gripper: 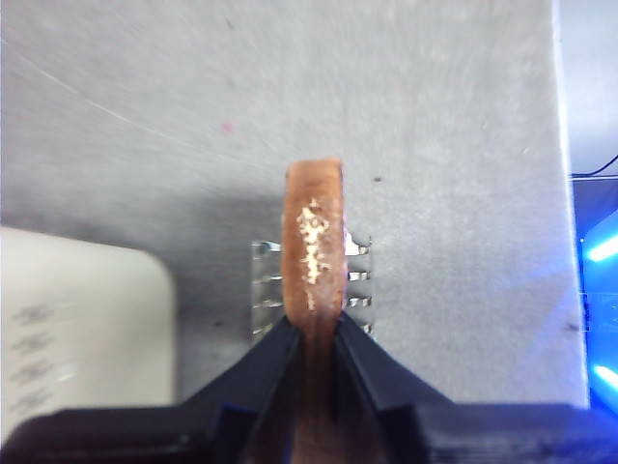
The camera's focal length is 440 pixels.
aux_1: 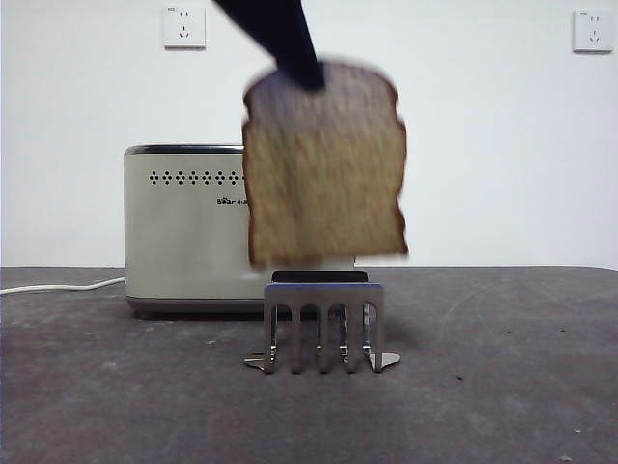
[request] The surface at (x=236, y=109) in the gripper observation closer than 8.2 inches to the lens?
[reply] No
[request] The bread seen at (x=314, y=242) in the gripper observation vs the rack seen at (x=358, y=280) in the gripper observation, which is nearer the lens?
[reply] The bread
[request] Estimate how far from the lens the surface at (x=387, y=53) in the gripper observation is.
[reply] 13.3 inches
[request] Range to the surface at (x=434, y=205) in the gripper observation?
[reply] 12.4 inches
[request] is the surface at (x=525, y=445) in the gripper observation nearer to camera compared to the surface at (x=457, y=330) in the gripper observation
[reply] Yes
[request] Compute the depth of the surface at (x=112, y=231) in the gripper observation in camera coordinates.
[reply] 14.9 inches
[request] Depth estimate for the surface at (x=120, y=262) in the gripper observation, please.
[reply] 11.4 inches
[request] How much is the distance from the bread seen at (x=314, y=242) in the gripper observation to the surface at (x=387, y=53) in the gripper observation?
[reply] 10.6 inches
